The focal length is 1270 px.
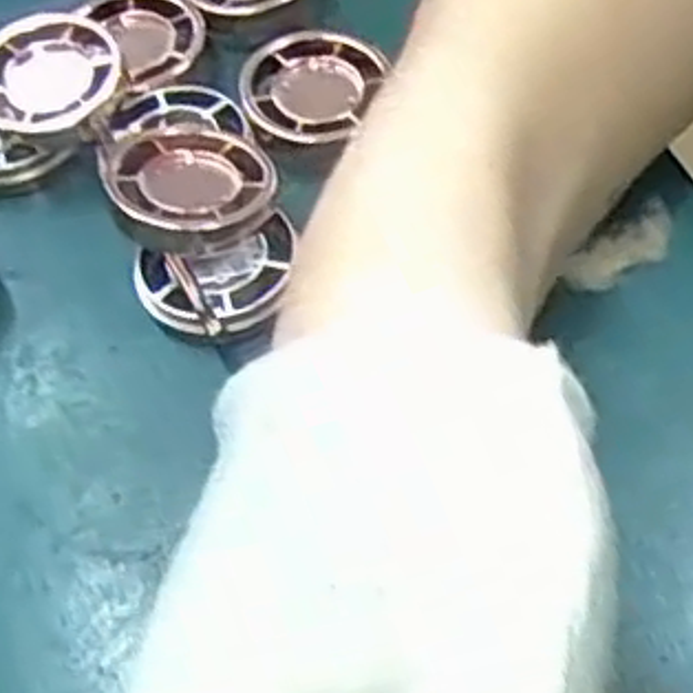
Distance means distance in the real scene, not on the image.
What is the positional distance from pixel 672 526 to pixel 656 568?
1.0 cm

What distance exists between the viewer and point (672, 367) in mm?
280

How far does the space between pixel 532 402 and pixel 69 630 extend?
0.407 feet

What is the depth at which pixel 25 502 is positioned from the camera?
0.277 meters

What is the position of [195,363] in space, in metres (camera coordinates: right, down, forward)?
(-0.034, 0.004, 0.288)

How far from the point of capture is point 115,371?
11.48 inches

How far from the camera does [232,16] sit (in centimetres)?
34.9

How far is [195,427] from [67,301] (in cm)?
5.0

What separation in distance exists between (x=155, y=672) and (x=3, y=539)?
11.0 cm

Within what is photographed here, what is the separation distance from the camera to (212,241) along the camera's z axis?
0.938 feet

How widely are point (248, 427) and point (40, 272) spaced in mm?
141

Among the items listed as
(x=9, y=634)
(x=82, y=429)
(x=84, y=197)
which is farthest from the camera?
(x=84, y=197)

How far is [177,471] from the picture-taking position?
0.896 feet

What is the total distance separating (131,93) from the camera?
0.328 meters

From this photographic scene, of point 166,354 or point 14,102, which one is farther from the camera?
point 14,102

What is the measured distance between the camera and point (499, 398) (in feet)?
0.597

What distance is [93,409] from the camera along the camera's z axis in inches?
11.29

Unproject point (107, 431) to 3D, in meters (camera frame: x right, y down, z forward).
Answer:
(-0.053, 0.019, 0.283)

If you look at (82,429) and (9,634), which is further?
(82,429)

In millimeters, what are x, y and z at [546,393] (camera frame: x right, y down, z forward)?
(28, 7, 179)

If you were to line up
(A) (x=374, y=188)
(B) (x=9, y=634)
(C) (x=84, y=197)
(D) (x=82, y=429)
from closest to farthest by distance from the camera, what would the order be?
(A) (x=374, y=188)
(B) (x=9, y=634)
(D) (x=82, y=429)
(C) (x=84, y=197)

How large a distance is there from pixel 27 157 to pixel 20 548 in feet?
0.337

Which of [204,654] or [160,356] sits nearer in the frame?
[204,654]
